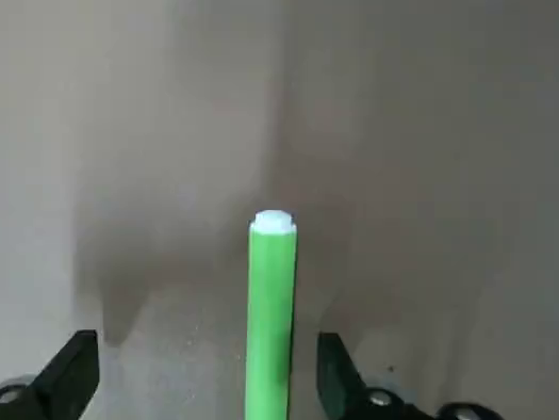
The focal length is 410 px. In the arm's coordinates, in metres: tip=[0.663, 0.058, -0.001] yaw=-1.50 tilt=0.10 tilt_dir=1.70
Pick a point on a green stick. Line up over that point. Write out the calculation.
Green stick: at (270, 330)
Going straight down, the gripper lands at: (210, 341)
Error right in the image ≈ 0.023 m
Error up in the image ≈ 0.007 m
Image right, in the arm's axes = (cos(yaw), sin(yaw)) = (cos(-1.50), sin(-1.50)) = (0.071, -0.997)
Image up, in the arm's axes = (-sin(yaw), cos(yaw)) = (0.997, 0.071)
Move = error right · image right + error up · image up = 0.023 · (0.071, -0.997) + 0.007 · (0.997, 0.071) = (0.009, -0.022) m
Goal = tip + move = (0.663, 0.058) + (0.009, -0.022) = (0.672, 0.036) m
Distance to move = √(0.009² + (-0.022)²) = 0.024 m
Lined up already (within 0.02 m)? 0.024 ≥ 0.02, so no
